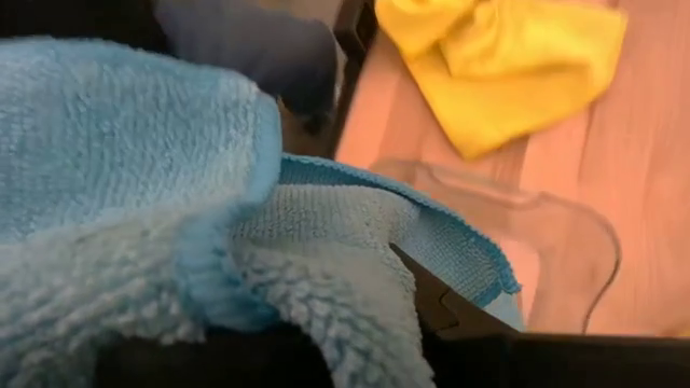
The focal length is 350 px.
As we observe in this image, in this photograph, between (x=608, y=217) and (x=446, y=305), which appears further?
(x=608, y=217)

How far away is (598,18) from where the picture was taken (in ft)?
1.03

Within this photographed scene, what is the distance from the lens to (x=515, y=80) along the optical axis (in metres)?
0.34

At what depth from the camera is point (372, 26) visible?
1.268 ft

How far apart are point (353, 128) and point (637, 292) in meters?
0.29

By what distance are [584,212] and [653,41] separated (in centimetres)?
16.8

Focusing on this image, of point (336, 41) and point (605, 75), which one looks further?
point (336, 41)

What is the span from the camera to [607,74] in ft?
1.01

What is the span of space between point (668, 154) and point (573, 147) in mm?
70

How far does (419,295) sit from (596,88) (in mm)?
334

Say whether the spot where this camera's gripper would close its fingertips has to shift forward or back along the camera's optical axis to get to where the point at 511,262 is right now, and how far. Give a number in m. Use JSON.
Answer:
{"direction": "forward", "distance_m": 0.199}

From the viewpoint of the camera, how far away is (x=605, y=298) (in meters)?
0.28

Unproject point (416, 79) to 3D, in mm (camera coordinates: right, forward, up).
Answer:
(71, 362, 121)

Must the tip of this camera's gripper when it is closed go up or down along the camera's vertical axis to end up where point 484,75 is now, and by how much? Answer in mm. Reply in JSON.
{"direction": "up", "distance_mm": 137}

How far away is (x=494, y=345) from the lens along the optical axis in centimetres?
3.9

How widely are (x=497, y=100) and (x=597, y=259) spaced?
166mm

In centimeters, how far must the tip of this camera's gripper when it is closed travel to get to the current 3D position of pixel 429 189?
24.7

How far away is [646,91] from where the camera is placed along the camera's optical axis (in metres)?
0.30

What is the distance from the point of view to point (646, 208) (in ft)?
0.94

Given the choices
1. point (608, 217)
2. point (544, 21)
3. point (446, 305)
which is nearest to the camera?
point (446, 305)

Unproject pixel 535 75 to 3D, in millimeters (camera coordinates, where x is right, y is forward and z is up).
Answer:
(176, 326, 113)

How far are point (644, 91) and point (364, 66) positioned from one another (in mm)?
265

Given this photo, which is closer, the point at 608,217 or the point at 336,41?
the point at 608,217

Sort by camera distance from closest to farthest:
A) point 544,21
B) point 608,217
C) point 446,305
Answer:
point 446,305
point 608,217
point 544,21

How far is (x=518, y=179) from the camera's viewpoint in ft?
1.05

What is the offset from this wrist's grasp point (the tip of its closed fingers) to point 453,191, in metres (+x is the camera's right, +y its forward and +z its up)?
(0.091, 0.228, 0.023)

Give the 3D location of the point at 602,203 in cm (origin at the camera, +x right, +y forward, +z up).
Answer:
(21.7, 29.6, -0.6)
